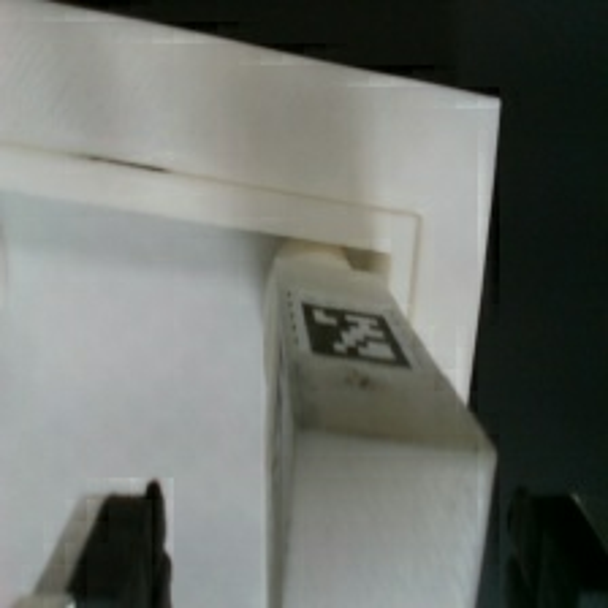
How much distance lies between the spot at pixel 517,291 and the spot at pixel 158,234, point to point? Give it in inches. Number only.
5.1
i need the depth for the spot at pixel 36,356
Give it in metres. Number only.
0.142
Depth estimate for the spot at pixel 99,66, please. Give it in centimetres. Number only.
10.8
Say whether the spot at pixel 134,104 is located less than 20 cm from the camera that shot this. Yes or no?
Yes
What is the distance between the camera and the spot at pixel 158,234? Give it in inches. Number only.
5.6
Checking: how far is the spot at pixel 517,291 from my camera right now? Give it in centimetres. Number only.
16.3
